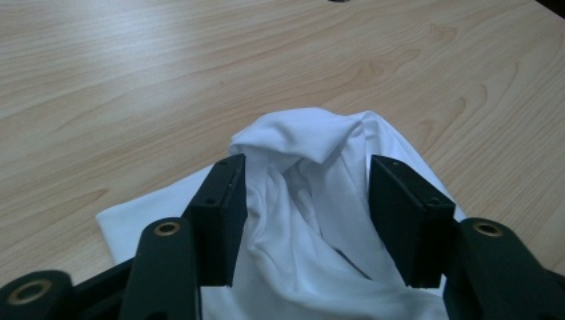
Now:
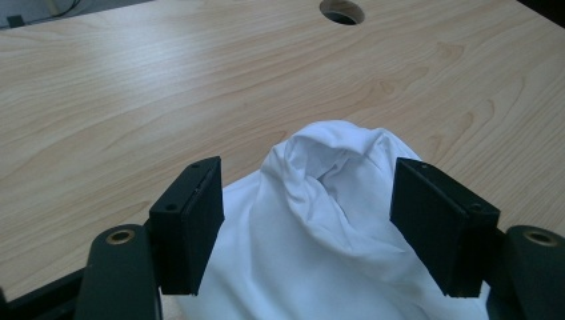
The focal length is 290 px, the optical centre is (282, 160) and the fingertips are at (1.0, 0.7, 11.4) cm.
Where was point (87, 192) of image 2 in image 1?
[33, 178]
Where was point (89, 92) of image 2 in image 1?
[42, 65]
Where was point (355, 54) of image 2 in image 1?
[343, 32]
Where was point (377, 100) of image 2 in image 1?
[366, 82]
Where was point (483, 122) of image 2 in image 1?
[475, 107]
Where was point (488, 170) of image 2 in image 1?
[481, 157]
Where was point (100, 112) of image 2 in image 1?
[53, 88]
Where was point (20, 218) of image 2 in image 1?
out of view
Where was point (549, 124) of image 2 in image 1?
[542, 111]
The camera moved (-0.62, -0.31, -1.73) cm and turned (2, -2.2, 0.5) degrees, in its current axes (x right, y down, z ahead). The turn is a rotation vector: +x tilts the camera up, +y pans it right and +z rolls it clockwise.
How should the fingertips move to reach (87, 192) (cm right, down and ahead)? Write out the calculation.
In image 1: (33, 178)
Lens distortion: small
Corrected for the turn = (33, 178) rotated by (-2, 2.2, -0.5) degrees = (51, 190)
Disparity in x = 51 - 87 = -36 px
Pixels from centre = 51 - 282 = -231 px
Depth = (focal length × move right - pixels from centre × move ahead) / disparity = (290 × (-0.62) - (-231) × (-1.73)) / (-36) = (-179.8 - 399.63) / (-36) = -579.43 / (-36) = 16.1 cm
Right of the camera = (x - centre x) × depth / focal length = (87 - 282) × 16.1 / 290 = -10.8 cm
Down from the camera = (y - centre y) × depth / focal length = (192 - 160) × 16.1 / 290 = 1.8 cm
Offset = (right, down, depth) - fingertips = (-10.8, 1.8, 16.1) - (1.0, 0.7, 11.4) = (-11.8, 1.1, 4.7) cm
Between the fingers? no
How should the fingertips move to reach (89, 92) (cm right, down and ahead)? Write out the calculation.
In image 1: (42, 65)
Lens distortion: small
Corrected for the turn = (42, 65) rotated by (-2, 2.2, -0.5) degrees = (62, 81)
Disparity in x = 62 - 89 = -27 px
Pixels from centre = 62 - 282 = -220 px
Depth = (focal length × move right - pixels from centre × move ahead) / disparity = (290 × (-0.62) - (-220) × (-1.73)) / (-27) = (-179.8 - 380.6) / (-27) = -560.4 / (-27) = 20.8 cm
Right of the camera ≈ -14.0 cm
Down from the camera ≈ -4.9 cm
Offset = (right, down, depth) - fingertips = (-14.0, -4.9, 20.8) - (1.0, 0.7, 11.4) = (-15.0, -5.6, 9.4) cm
Between the fingers? no
